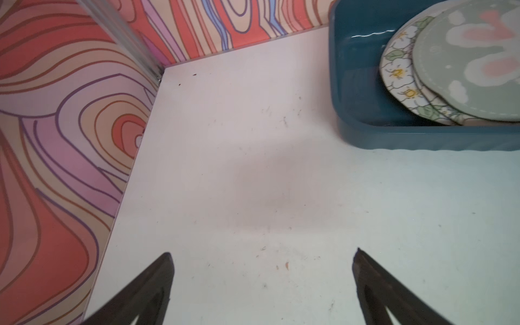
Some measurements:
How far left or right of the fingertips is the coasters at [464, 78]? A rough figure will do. Right by 25 cm.
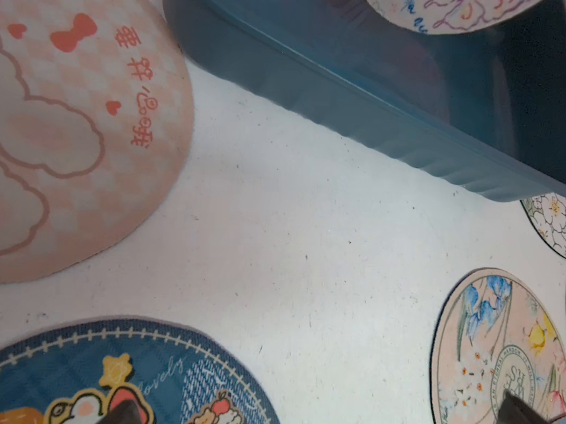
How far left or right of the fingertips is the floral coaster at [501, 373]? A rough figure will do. Right by 15 cm.
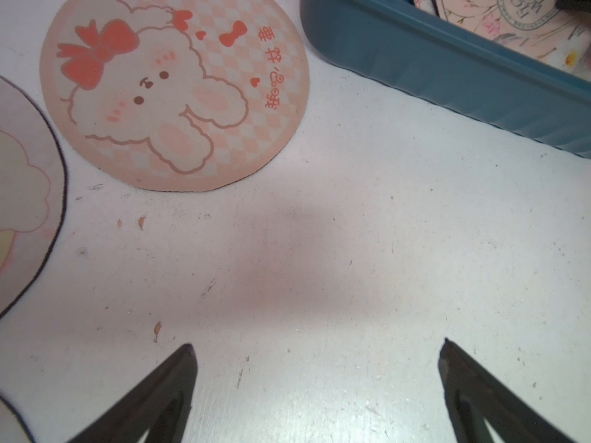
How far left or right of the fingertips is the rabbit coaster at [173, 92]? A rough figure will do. Left by 10 cm.
